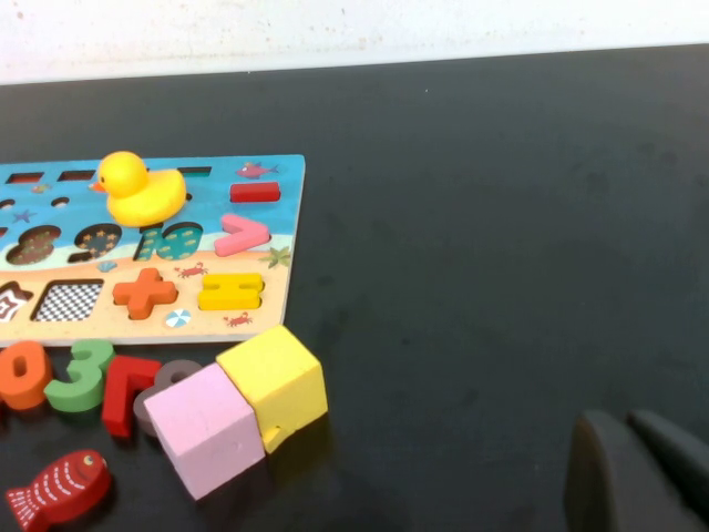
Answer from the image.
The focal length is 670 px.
- Who's farther from the camera here, point x=487, y=69 or point x=403, y=303?
= point x=487, y=69
- Depth estimate for point x=152, y=124, please. Report lengths in m. A rough figure will do.
= 0.46
- Which is at a greater distance from the camera, point x=270, y=103 or point x=31, y=224?
= point x=270, y=103
